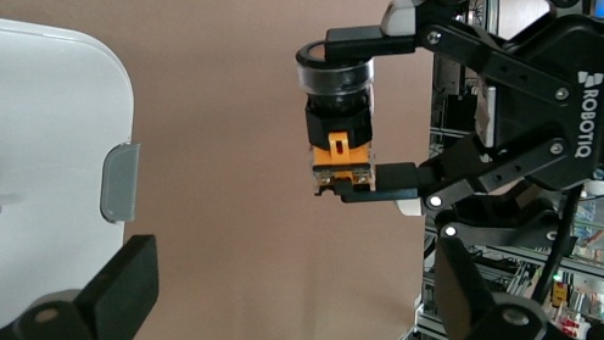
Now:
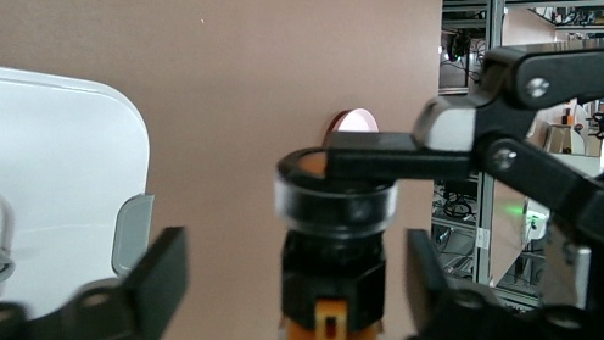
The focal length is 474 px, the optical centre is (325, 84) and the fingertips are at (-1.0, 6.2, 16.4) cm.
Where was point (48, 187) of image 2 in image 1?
[31, 134]
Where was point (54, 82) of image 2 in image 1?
[31, 29]
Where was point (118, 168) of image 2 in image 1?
[102, 116]
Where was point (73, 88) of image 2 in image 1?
[54, 36]
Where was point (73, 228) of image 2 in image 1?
[59, 174]
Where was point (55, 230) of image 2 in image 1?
[41, 176]
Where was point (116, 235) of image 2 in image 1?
[103, 181]
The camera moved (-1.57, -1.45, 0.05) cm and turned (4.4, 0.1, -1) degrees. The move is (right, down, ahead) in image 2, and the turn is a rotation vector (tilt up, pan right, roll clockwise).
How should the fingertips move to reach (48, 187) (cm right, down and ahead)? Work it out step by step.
In image 1: (31, 134)
Lens distortion: small
With the camera's turn undone = (31, 134) rotated by (-4.4, -0.1, 1) degrees = (26, 166)
Parallax in x = 26 - 48 = -22 px
Pixels from centre = 26 - 325 = -299 px
Depth = (focal length * move right - pixels from centre * move ahead) / parallax = (474 * (-1.57) - (-299) * 0.05) / (-22) = (-744.18 - (-14.95)) / (-22) = -729.23 / (-22) = 33.1 cm
Right of the camera ~ -19.6 cm
Down from the camera ~ 7.2 cm
Offset = (right, down, depth) - fingertips = (-19.6, 7.2, 33.1) - (-1.0, 6.2, 16.4) = (-18.6, 1.0, 16.7) cm
Would closing now pinch that exact spot? no
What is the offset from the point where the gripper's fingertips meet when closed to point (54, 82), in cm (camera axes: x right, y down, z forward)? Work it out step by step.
In image 1: (31, 29)
Lens distortion: small
With the camera's turn undone = (31, 29) rotated by (-4.4, -0.1, 1) degrees = (32, 61)
Parallax in x = 32 - 54 = -22 px
Pixels from centre = 32 - 325 = -293 px
Depth = (focal length * move right - pixels from centre * move ahead) / parallax = (474 * (-1.57) - (-293) * 0.05) / (-22) = (-744.18 - (-14.65)) / (-22) = -729.53 / (-22) = 33.2 cm
Right of the camera ~ -19.2 cm
Down from the camera ~ -0.2 cm
Offset = (right, down, depth) - fingertips = (-19.2, -0.2, 33.2) - (-1.0, 6.2, 16.4) = (-18.2, -6.4, 16.8) cm
Would closing now pinch that exact spot? no
